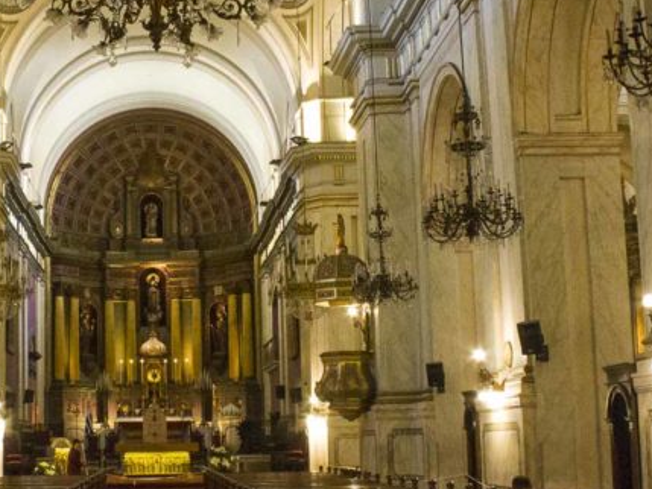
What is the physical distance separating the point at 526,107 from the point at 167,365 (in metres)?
28.7

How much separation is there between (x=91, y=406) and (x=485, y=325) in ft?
89.1

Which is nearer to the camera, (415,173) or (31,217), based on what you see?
(415,173)

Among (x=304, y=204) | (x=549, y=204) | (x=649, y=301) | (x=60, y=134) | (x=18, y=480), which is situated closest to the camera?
(x=649, y=301)

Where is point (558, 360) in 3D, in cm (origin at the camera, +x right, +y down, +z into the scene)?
(237, 120, 1313)

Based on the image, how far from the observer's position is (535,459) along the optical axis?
13.0 m

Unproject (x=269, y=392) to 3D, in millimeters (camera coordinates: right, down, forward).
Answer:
(-1743, 4554, 37679)

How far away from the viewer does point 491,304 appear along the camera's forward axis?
1469 cm

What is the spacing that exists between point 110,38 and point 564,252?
574 cm

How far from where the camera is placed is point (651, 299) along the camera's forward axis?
996 centimetres

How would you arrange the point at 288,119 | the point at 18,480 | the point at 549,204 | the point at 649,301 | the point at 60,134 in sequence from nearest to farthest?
the point at 649,301 → the point at 549,204 → the point at 18,480 → the point at 288,119 → the point at 60,134

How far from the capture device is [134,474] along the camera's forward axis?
92.1ft

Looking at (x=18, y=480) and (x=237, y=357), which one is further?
(x=237, y=357)

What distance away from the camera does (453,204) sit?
520 inches

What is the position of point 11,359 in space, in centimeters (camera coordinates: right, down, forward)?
(-813, 299, 3095)

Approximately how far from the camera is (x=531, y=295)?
13338 millimetres

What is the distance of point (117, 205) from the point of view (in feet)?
138

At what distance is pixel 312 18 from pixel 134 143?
48.3 ft

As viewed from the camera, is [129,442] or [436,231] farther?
[129,442]

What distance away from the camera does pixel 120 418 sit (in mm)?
36323

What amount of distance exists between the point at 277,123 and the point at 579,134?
61.7ft

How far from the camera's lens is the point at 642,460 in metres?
10.3

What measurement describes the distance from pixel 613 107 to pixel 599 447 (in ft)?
12.1
